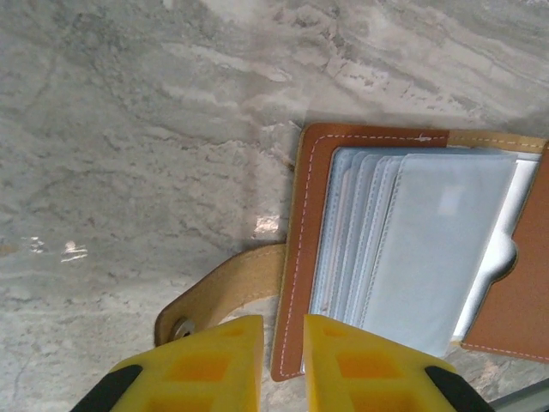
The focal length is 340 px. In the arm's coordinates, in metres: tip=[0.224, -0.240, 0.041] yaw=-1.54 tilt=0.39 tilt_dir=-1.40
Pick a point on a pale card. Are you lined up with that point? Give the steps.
Pale card: at (506, 249)
Spot straight below the gripper: (253, 280)
Gap right in the image ≈ 0.108 m
Gap up in the image ≈ -0.004 m
Image right, in the arm's axes = (cos(yaw), sin(yaw)) = (cos(-1.54), sin(-1.54)) = (0.031, -1.000)
Image up, in the arm's axes = (-sin(yaw), cos(yaw)) = (1.000, 0.031)
Move = gap right × image right + gap up × image up = 0.108 × (0.031, -1.000) + (-0.004) × (1.000, 0.031) = (-0.001, -0.108) m
Target = tip + move = (0.224, -0.240) + (-0.001, -0.108) = (0.223, -0.348) m
Distance to move = √((-0.001)² + (-0.108)²) = 0.108 m
Lined up (within 0.02 m)? 0.108 ≥ 0.02, so no
